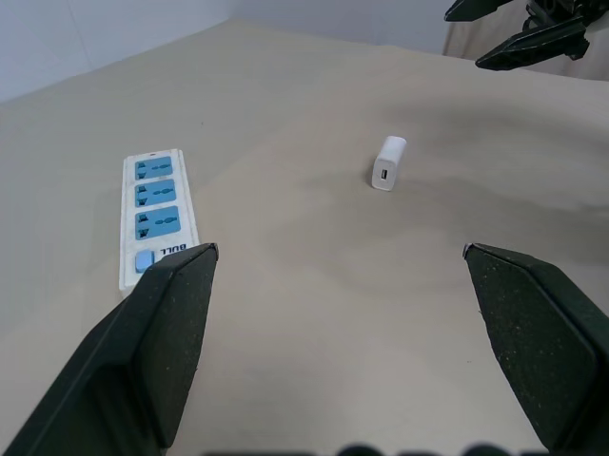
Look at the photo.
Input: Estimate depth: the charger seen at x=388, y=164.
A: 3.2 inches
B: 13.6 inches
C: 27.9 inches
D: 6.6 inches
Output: B
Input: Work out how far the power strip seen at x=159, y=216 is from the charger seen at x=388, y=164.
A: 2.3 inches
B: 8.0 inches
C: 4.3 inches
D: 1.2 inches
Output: B
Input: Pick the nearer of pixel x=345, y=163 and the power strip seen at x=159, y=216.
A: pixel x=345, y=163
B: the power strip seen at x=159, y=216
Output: B
